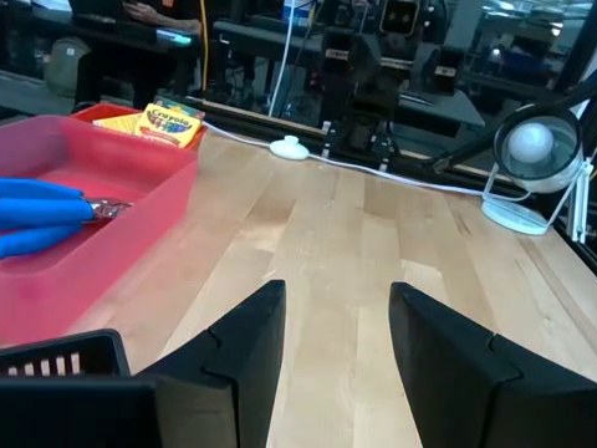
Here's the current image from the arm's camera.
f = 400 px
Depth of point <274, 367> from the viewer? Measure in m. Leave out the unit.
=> 0.088
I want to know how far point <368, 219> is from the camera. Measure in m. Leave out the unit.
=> 0.554
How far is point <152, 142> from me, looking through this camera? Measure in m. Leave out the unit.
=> 0.457
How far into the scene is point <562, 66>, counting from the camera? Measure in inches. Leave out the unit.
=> 128.3
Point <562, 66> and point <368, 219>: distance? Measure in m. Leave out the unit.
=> 3.630
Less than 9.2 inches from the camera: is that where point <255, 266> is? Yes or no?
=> no
